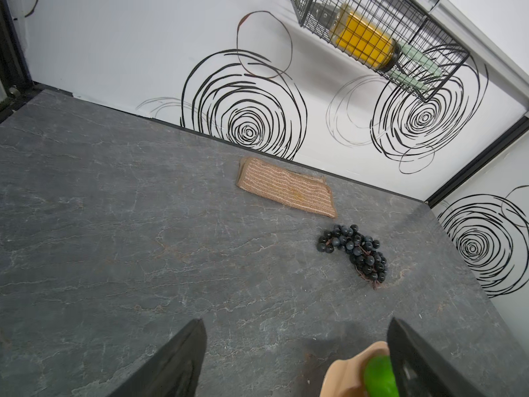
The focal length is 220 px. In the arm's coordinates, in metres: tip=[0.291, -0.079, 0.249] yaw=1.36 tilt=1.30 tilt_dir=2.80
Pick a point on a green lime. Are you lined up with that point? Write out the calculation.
Green lime: pixel (380, 383)
Where the gripper would land if lowered straight down: below the picture
Gap right in the picture: about 0.191 m
Gap up in the picture: about 0.017 m
Picture right, in the arm's axes = (cos(yaw), sin(yaw)) = (cos(1.36), sin(1.36)) = (0.209, 0.978)
Picture up, in the arm's axes = (-sin(yaw), cos(yaw)) = (-0.978, 0.209)
Move = gap right * picture right + gap up * picture up = 0.191 * (0.209, 0.978) + 0.017 * (-0.978, 0.209) = (0.023, 0.190) m
New position = tip + move = (0.291, -0.079) + (0.023, 0.190) = (0.314, 0.111) m
Length of the move = sqrt(0.023^2 + 0.190^2) = 0.191 m
Lined up (within 0.02 m)? 0.191 >= 0.02, so no
